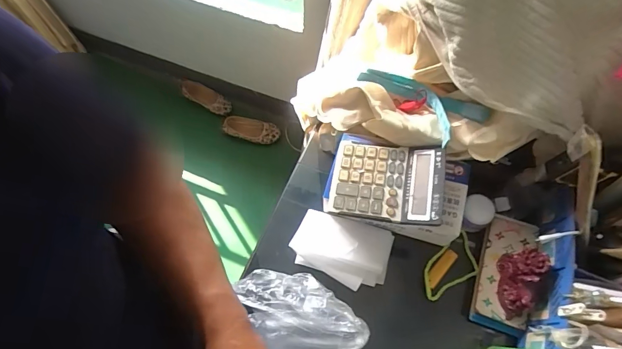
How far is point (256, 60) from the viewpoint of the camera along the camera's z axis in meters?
1.48

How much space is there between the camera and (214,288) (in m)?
0.38

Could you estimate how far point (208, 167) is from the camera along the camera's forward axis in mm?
1711

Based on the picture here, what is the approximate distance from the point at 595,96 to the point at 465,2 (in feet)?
0.67

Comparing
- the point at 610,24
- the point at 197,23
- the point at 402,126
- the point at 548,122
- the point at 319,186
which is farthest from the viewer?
the point at 197,23

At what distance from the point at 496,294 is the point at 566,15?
410 mm

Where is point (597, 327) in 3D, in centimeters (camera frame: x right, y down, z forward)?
(34.9, 18.6, 45.9)

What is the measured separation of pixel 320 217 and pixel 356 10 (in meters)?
0.45

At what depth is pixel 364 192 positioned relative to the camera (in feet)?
1.97

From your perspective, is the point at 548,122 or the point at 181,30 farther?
the point at 181,30

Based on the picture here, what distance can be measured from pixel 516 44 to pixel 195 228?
0.47 metres

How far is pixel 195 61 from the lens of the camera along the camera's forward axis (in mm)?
1679

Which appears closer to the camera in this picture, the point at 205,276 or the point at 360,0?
the point at 205,276

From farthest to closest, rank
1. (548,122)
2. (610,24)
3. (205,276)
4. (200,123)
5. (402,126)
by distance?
(200,123), (402,126), (548,122), (610,24), (205,276)

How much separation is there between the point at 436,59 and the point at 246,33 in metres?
0.93

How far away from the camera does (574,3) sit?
1.511 ft

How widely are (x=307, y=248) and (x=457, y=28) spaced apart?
16.04 inches

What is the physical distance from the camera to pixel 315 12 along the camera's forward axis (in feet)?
3.85

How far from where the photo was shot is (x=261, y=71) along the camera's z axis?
1.55 metres

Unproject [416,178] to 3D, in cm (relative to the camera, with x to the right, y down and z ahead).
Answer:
(16.6, 0.7, 59.7)

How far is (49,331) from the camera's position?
0.46 m

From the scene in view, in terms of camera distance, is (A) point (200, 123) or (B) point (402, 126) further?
(A) point (200, 123)

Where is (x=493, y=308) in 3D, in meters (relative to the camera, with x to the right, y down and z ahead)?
(0.287, 0.211, 0.593)
